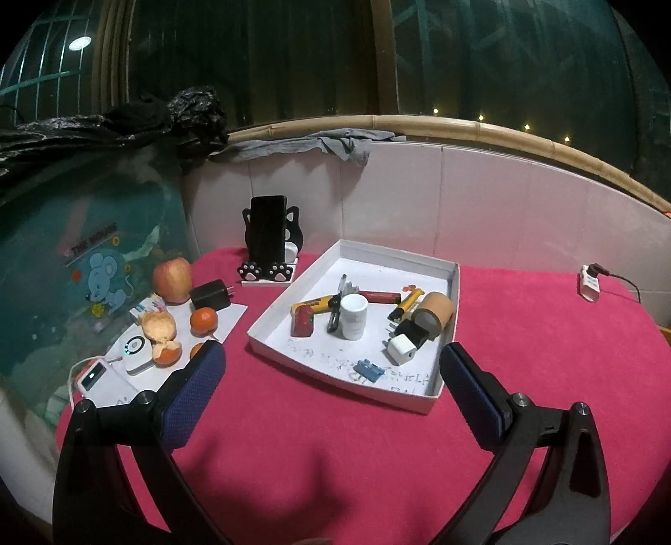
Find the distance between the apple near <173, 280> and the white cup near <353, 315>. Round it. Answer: Approximately 32 cm
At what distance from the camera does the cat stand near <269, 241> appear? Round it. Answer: Approximately 48 cm
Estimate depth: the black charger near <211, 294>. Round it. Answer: Approximately 40 cm
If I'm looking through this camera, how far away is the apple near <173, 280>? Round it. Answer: Approximately 40 cm
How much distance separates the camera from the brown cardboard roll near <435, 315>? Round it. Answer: Approximately 33 cm
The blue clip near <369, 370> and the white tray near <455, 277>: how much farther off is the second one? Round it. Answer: Approximately 14 cm
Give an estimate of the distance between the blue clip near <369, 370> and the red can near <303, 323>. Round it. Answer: Approximately 11 cm
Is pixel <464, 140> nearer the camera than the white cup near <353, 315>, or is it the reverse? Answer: The white cup near <353, 315>
